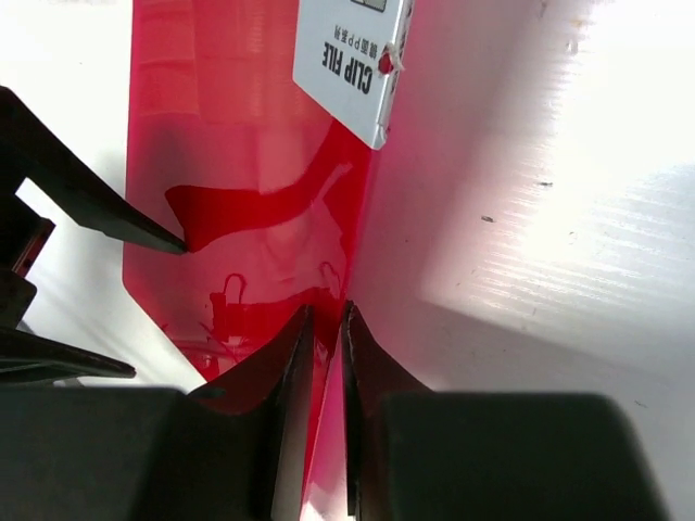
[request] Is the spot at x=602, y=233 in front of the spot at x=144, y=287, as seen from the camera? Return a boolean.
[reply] True
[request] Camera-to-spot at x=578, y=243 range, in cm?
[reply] 13.1 centimetres
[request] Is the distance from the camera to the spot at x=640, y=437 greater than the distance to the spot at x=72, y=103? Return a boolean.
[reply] False
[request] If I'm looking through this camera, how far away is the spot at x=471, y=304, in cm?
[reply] 15.9 centimetres
